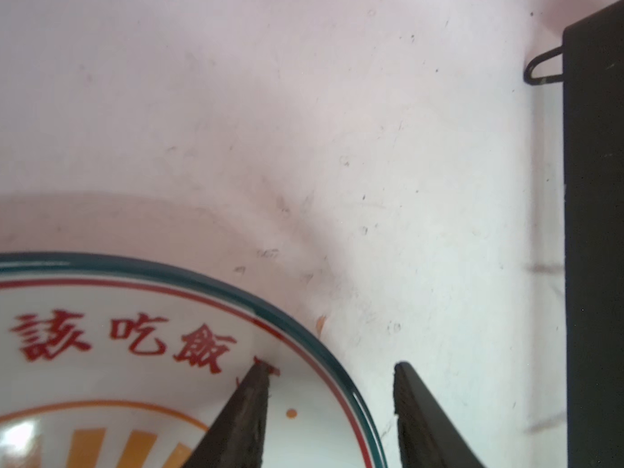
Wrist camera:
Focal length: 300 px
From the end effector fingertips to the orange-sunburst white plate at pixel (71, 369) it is 0.07 m.
